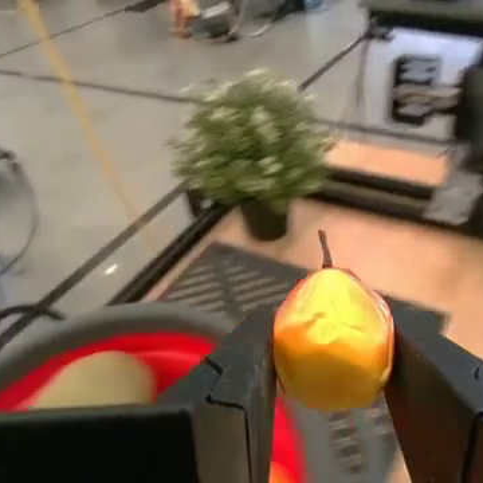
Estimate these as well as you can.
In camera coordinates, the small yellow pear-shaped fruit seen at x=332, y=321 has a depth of 9 cm.
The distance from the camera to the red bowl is 24 cm.
